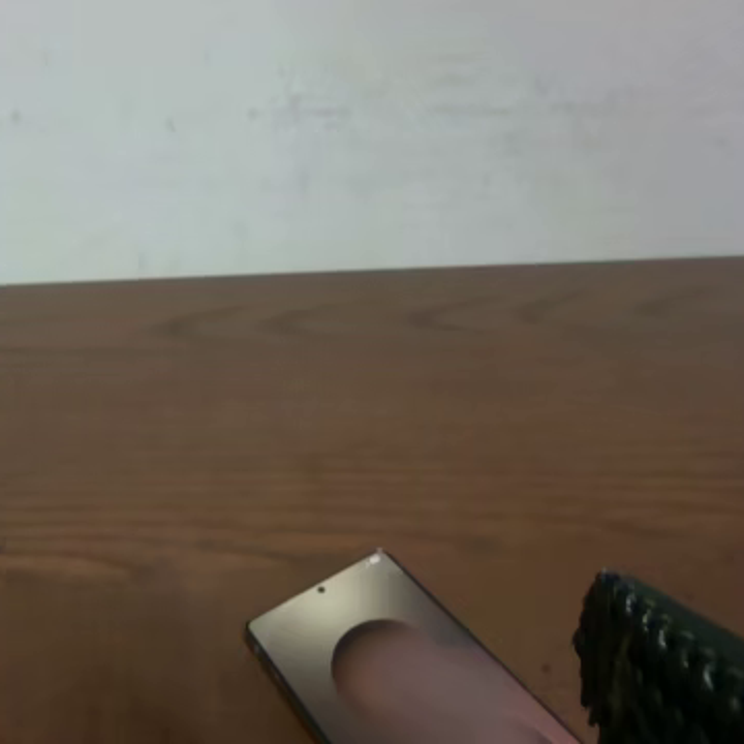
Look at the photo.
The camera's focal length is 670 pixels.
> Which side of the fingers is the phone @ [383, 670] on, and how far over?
right: 4.2cm
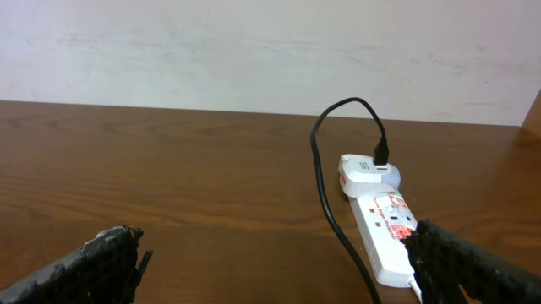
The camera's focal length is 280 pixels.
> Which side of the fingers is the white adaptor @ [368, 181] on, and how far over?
right: 12.1cm
